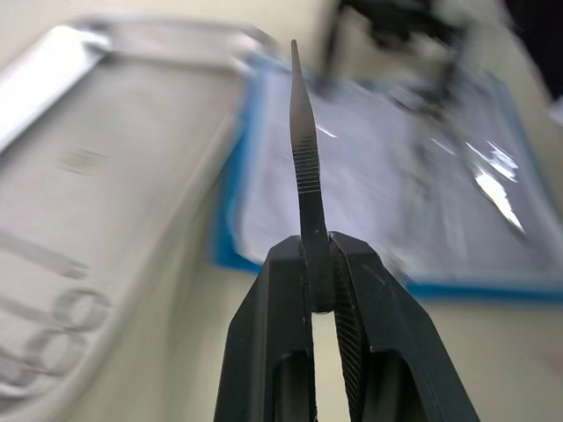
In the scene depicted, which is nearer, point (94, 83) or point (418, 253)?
point (418, 253)

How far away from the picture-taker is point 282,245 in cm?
8.7

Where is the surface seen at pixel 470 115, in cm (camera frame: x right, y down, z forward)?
(13.4, -6.8, 24.4)

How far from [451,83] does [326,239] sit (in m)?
0.23

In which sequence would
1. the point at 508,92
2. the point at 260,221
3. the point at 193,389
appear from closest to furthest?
the point at 193,389 → the point at 260,221 → the point at 508,92

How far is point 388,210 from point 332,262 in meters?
0.12

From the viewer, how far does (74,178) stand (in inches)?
10.15

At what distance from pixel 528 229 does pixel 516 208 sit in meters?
0.01

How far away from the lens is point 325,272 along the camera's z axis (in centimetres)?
8.7

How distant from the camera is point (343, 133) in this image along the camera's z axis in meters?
0.24

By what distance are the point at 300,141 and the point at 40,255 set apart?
0.657 feet

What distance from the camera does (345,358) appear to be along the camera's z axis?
0.236 ft

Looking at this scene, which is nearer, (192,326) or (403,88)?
(192,326)

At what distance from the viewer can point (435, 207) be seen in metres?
0.20

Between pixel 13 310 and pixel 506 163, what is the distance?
1.023 ft

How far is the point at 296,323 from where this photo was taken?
61 millimetres

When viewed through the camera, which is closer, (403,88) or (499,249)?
(499,249)

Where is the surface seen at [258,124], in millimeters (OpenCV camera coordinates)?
(-17, -62, 248)

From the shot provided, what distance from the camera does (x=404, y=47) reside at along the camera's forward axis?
301 mm

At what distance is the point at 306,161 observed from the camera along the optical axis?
11.0cm

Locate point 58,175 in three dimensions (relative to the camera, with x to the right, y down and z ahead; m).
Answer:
(-0.170, -0.027, 0.260)

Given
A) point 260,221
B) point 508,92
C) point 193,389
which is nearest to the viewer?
point 193,389

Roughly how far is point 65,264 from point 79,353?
0.06m
